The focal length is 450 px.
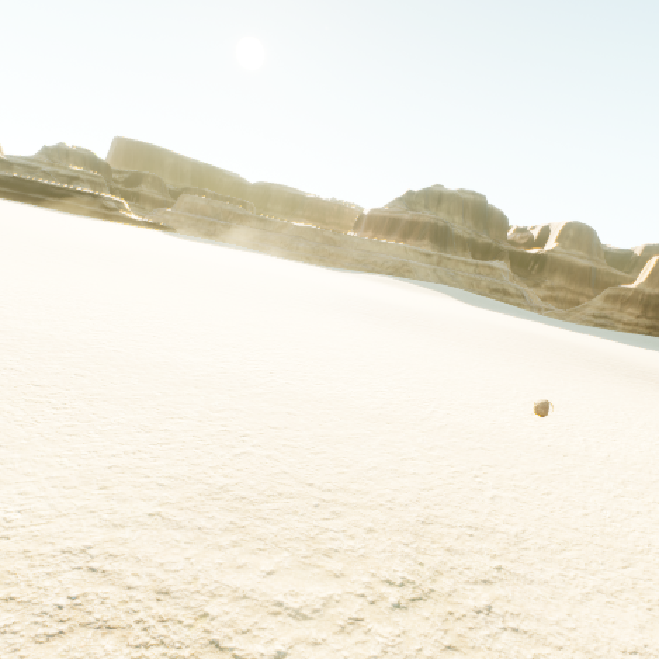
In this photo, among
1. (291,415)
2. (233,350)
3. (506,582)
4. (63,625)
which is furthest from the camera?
(233,350)

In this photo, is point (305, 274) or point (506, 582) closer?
point (506, 582)

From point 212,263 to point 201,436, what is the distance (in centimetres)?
3726

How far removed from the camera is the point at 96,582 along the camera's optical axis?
3.52 m

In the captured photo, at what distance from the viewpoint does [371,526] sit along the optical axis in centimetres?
503

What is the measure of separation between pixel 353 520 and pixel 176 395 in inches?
165

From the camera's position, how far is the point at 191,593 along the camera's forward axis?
3.58 meters

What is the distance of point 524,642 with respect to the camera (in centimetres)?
370

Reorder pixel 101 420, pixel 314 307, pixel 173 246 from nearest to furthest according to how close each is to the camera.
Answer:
pixel 101 420 → pixel 314 307 → pixel 173 246

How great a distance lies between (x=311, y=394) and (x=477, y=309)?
5682 centimetres

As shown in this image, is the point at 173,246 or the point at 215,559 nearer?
the point at 215,559

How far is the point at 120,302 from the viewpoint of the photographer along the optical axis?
15.0m

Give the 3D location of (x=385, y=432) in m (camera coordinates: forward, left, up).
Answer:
(8.12, -1.04, -1.91)

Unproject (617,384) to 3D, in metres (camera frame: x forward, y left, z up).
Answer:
(20.12, -13.27, -2.56)

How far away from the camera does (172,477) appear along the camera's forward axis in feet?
17.2

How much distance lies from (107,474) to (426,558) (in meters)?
3.66

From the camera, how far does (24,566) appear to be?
355 cm

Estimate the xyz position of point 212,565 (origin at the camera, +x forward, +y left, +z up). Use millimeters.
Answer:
(3941, 1046, -2131)

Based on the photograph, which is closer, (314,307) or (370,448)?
(370,448)

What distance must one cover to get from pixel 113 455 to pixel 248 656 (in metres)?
3.24

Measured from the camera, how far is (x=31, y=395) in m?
6.72

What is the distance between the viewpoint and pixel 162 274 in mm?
25070

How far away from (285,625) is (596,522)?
16.6ft
